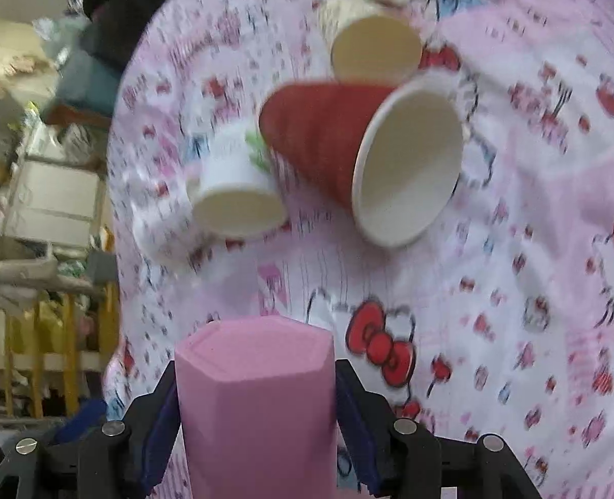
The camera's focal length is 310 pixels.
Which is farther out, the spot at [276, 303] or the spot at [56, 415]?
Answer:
The spot at [56, 415].
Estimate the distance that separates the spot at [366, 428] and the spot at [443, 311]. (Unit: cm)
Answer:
10.8 centimeters.
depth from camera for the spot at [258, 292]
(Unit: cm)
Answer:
25.3 centimeters.
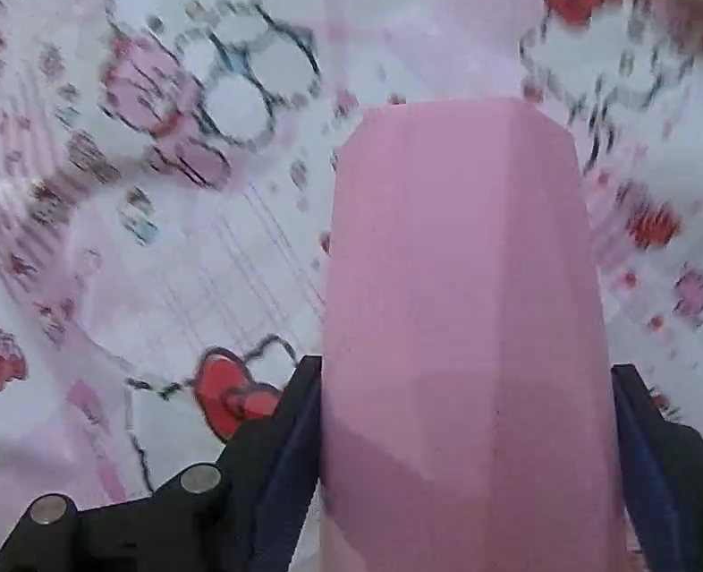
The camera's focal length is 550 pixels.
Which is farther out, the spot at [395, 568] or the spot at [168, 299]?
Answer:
The spot at [168, 299].
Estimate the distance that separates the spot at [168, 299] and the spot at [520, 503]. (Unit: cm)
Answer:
15.6 centimeters.
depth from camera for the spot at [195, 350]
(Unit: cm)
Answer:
19.8 centimeters.
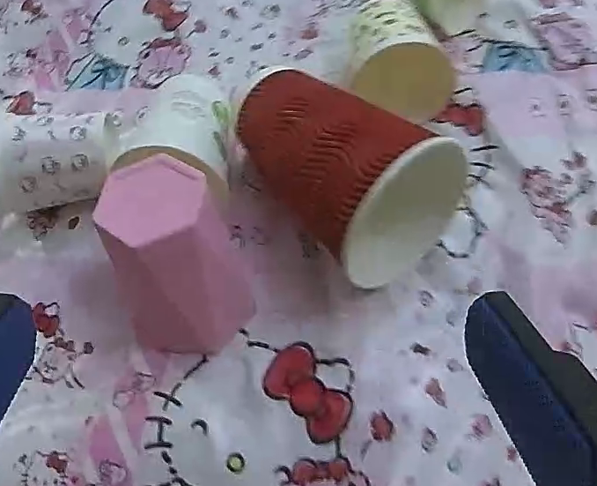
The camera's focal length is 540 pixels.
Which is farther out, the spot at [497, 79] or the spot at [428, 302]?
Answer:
The spot at [497, 79].
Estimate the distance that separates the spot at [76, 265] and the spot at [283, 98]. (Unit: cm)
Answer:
16.6 centimeters.
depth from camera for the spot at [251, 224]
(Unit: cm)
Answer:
32.9 centimeters.
